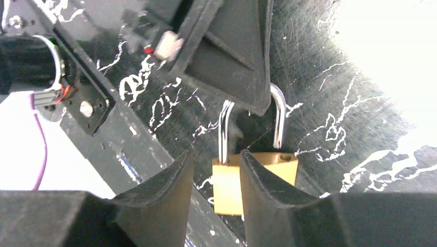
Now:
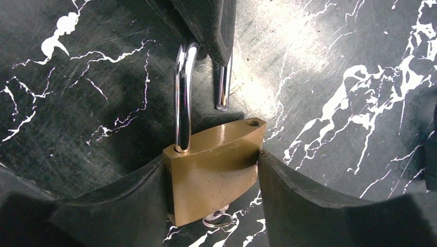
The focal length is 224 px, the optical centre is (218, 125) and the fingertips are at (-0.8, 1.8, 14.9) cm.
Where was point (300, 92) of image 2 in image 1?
[368, 120]
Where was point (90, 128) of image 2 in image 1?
[195, 126]
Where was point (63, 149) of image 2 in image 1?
[181, 136]
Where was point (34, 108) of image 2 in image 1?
[170, 110]
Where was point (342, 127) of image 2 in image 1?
[430, 167]
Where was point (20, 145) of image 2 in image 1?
[163, 130]
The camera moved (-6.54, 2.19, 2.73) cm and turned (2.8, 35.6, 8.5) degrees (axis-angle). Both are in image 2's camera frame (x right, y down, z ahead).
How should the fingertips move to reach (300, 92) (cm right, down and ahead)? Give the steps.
Match in image 1: (368, 120)
Lens distortion: small
With the camera's turn undone = (368, 120) rotated by (-2.8, -35.6, -8.5) degrees = (210, 122)
Parallax in x = 210 − 300 = -90 px
Pixels from centre = 210 − 218 = -8 px
Depth = (focal length × move right − pixels from centre × move ahead) ÷ parallax = (224 × (-6.54) − (-8) × 2.73) ÷ (-90) = (-1464.96 − (-21.84)) ÷ (-90) = -1443.12 ÷ (-90) = 16.0 cm
Right of the camera = (x − centre x) × depth ÷ focal length = (300 − 218) × 16.0 ÷ 224 = 5.9 cm
Down from the camera = (y − centre y) × depth ÷ focal length = (92 − 125) × 16.0 ÷ 224 = -2.4 cm
Offset = (right, down, depth) − fingertips = (5.9, -2.4, 16.0) − (-0.8, 1.8, 14.9) = (6.7, -4.2, 1.1) cm
Between the fingers? no
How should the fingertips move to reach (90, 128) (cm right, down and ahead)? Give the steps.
Match in image 1: (195, 126)
Lens distortion: small
With the camera's turn undone = (195, 126) rotated by (-2.8, -35.6, -8.5) degrees = (22, 157)
Parallax in x = 22 − 90 = -68 px
Pixels from centre = 22 − 218 = -196 px
Depth = (focal length × move right − pixels from centre × move ahead) ÷ parallax = (224 × (-6.54) − (-196) × 2.73) ÷ (-68) = (-1464.96 − (-535.08)) ÷ (-68) = -929.88 ÷ (-68) = 13.7 cm
Right of the camera = (x − centre x) × depth ÷ focal length = (90 − 218) × 13.7 ÷ 224 = -7.8 cm
Down from the camera = (y − centre y) × depth ÷ focal length = (128 − 125) × 13.7 ÷ 224 = 0.2 cm
Offset = (right, down, depth) − fingertips = (-7.8, 0.2, 13.7) − (-0.8, 1.8, 14.9) = (-7.0, -1.6, -1.2) cm
Between the fingers? no
